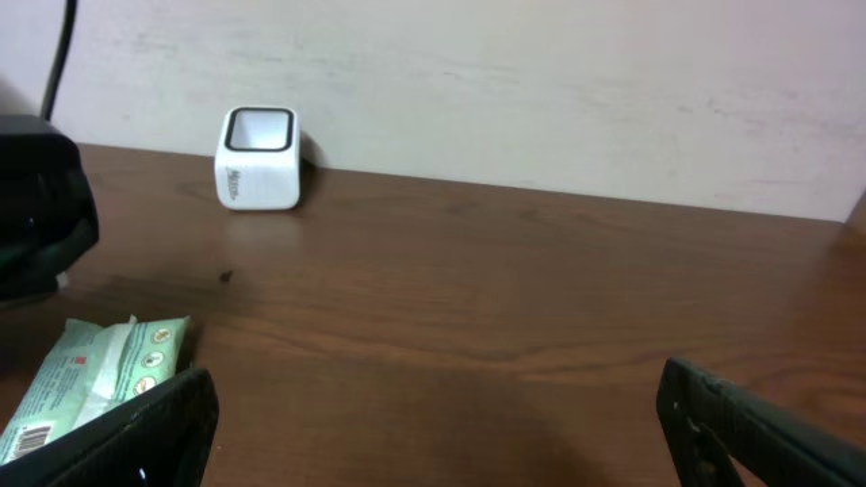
Would the test x > width / 2 evaluate to true for the green packet located at (110, 363)? -> no
If you push the green packet located at (110, 363) sideways from its right side, as seen from the camera, does it move toward the gripper or away from the gripper? -> away from the gripper
Would the barcode located at (34, 437) appear on the left or right if this photo were shown unmirrored? -> left
